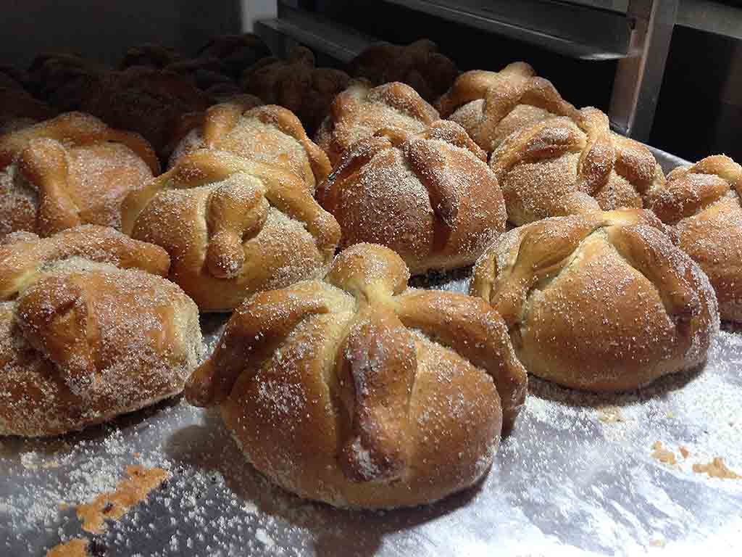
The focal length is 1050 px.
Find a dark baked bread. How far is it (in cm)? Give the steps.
Location: (571, 167)
Opposite edges: (493, 170), (656, 161)
Apparent size = √((656 − 493)² + (170 − 161)²) = 163 px
Physical size ≈ 9.8 cm
Distance from the camera = focal length × physical size / apparent size = 1050 × 9.8 / 163 = 63.1 cm
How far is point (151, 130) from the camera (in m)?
0.656
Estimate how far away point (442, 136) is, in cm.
61.2
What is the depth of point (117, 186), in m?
0.591
